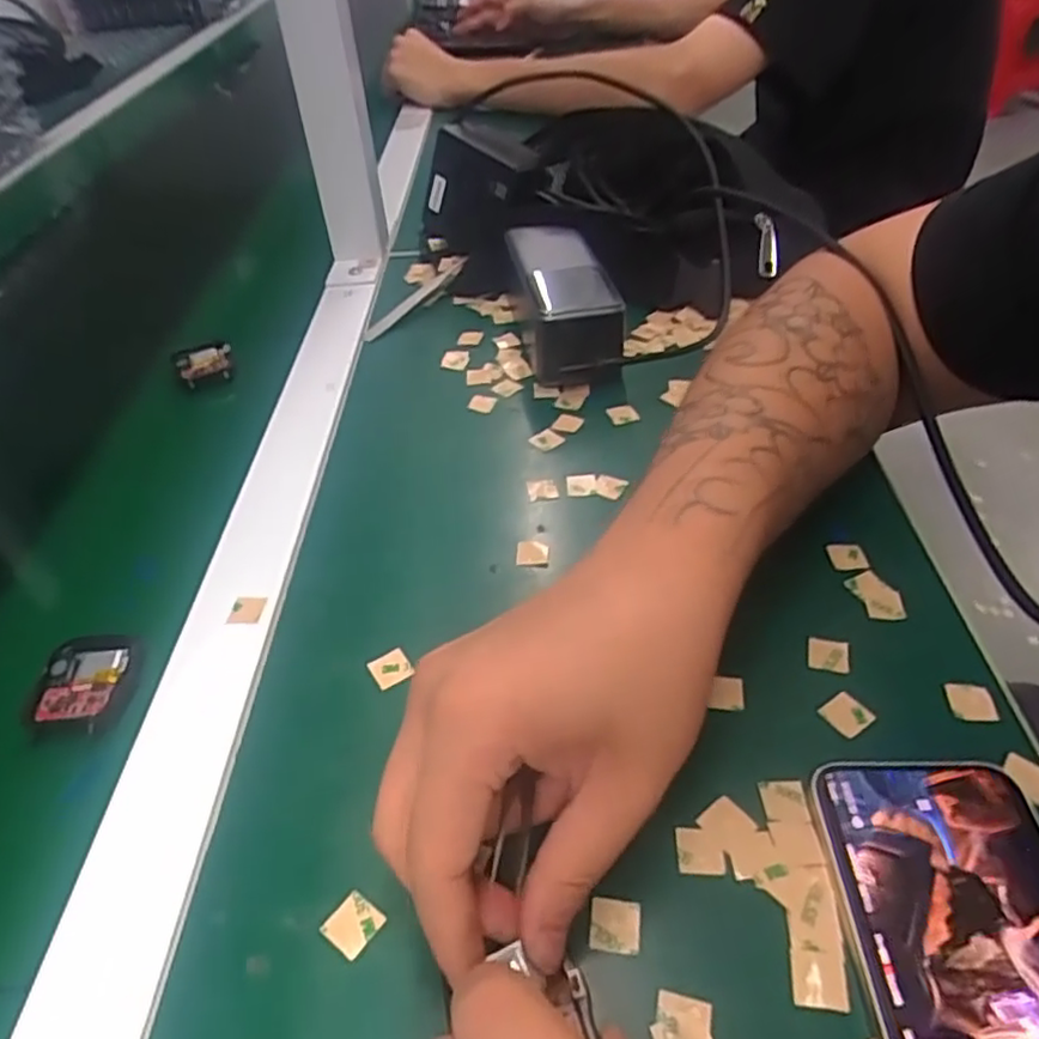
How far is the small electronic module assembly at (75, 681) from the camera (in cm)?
31.5
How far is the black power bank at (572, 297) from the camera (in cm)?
47.5
